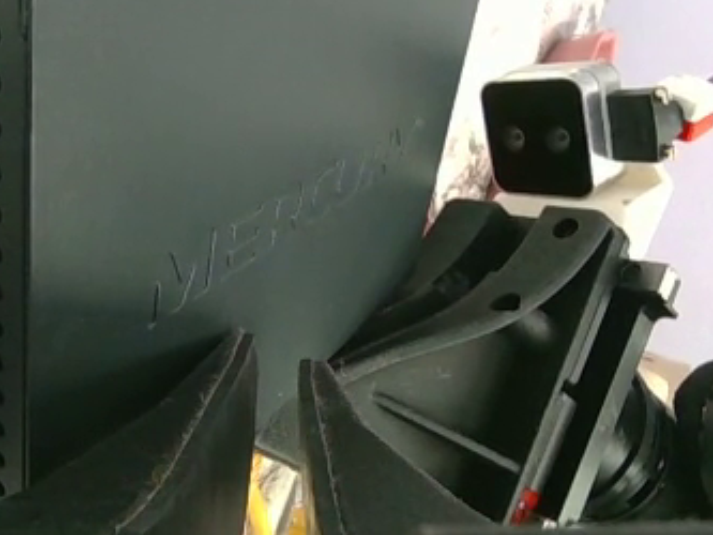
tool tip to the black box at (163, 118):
5 cm.
